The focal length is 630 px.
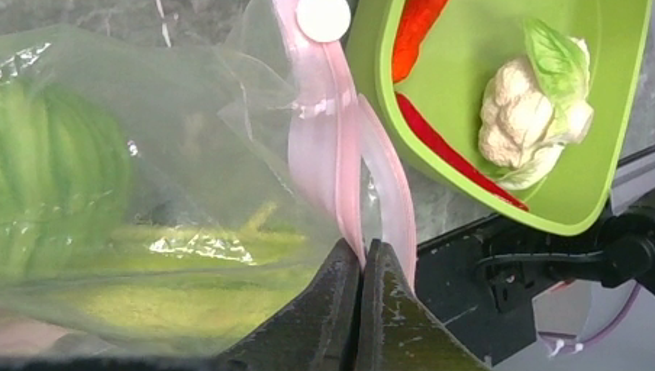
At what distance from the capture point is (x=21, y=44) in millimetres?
339

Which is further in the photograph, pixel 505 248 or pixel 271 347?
pixel 505 248

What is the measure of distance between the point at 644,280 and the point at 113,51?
42.4 cm

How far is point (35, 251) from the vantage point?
29.9 centimetres

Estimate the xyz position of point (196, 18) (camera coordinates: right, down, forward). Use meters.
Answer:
(-0.080, -0.105, 0.400)

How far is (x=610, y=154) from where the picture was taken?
523 mm

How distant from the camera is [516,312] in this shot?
56.2cm

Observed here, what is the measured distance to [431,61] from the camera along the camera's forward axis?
1.636 feet

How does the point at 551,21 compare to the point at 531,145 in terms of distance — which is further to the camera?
the point at 551,21

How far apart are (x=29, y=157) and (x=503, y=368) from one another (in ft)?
1.403

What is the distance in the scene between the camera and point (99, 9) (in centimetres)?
36.7

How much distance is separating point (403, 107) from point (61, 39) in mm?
220

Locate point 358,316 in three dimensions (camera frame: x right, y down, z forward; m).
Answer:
(0.005, 0.021, 0.099)

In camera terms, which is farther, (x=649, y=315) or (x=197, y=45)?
(x=649, y=315)

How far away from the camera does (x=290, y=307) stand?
0.101m

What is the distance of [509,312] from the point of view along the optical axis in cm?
55.6

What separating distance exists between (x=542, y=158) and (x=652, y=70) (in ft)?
1.160
